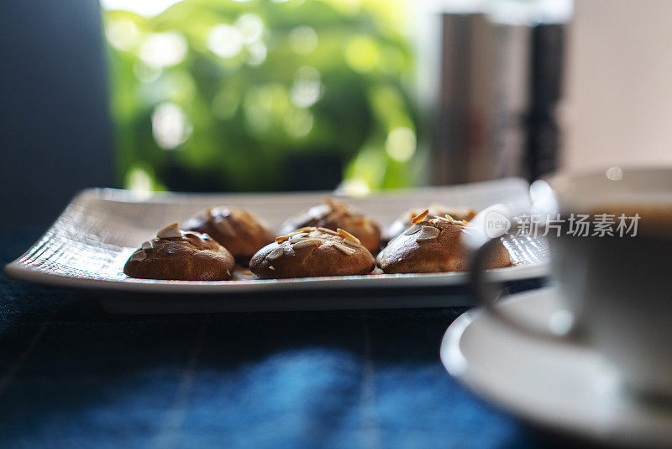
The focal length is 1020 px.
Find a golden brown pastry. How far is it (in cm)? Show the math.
Pixel: (434, 248)
Opposite edges: (380, 251), (505, 248)
Apparent size = sqrt((505 - 380)^2 + (251 - 248)^2) = 125 px
True size: about 5.3 cm
Depth = focal length * true size / apparent size = 1020 * 5.3 / 125 = 43.2 cm
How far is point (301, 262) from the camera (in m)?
0.43
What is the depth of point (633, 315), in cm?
29.1
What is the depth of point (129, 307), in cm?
39.5
